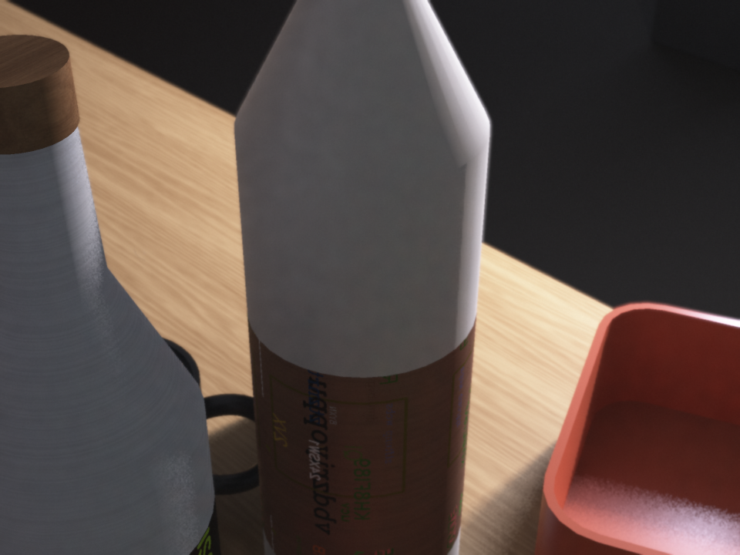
Input: From the camera's point of view, is point (435,115) or point (578,237) farther away? Answer in a sentence.
Output: Between point (578,237) and point (435,115), the object deeper in the scene is point (578,237).
Input: Give me the depth of point (523,241). Answer in feet. Answer in a sentence.
Output: Seen from the camera, point (523,241) lies at a depth of 6.8 feet.
Input: Please estimate how far point (364,182) lies from point (543,212). Answer in feet. Answer in a sentence.
Output: The 3D distance between point (364,182) and point (543,212) comes to 6.0 feet.
Input: Along the viewing direction, how far away is point (124,472) in feet? Answer in a sentence.
Output: From the viewpoint of this photo, point (124,472) is 1.0 feet away.
